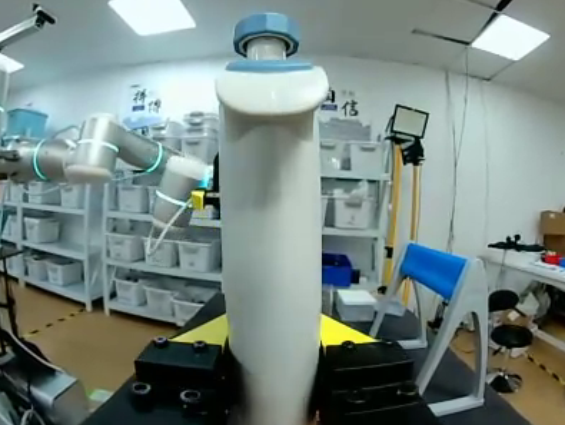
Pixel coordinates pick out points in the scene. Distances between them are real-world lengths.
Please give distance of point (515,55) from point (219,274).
Approx. 131.4 in
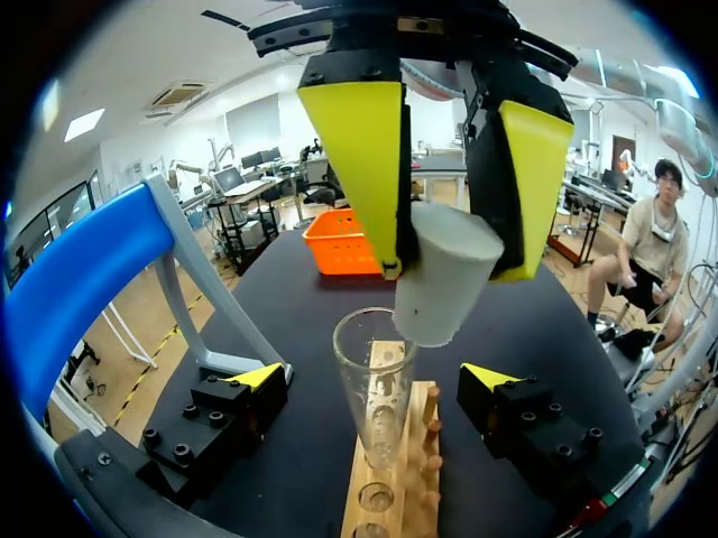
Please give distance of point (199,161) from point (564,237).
Approx. 268.9 in
